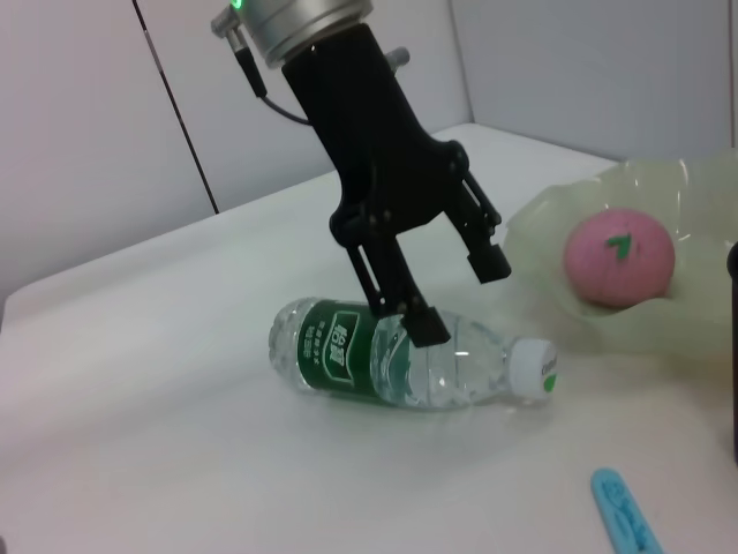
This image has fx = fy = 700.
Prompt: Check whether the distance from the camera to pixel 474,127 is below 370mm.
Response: nope

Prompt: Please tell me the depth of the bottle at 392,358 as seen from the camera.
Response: 15.6in

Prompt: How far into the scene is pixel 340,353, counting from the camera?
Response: 16.1in

